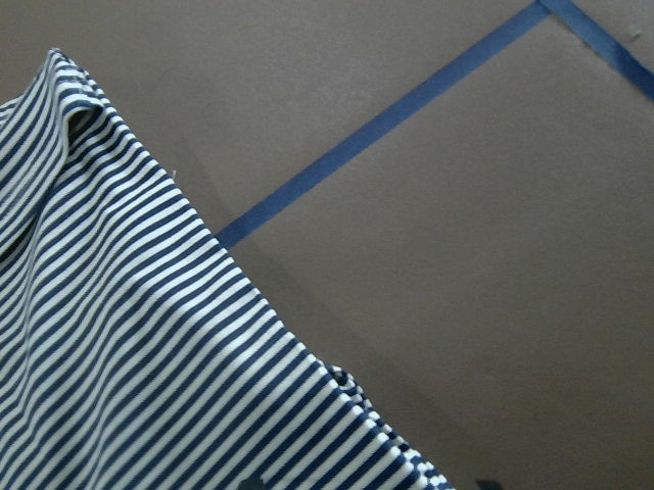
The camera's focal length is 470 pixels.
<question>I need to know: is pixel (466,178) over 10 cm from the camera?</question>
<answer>yes</answer>
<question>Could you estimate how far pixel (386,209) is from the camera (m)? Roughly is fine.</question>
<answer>approximately 0.21 m</answer>
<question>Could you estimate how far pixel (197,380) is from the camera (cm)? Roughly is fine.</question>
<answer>approximately 18 cm</answer>
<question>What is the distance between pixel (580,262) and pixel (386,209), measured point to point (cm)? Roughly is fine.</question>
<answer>approximately 8 cm</answer>
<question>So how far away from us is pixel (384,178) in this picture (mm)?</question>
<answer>approximately 211 mm</answer>
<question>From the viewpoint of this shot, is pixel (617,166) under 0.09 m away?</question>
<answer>no</answer>
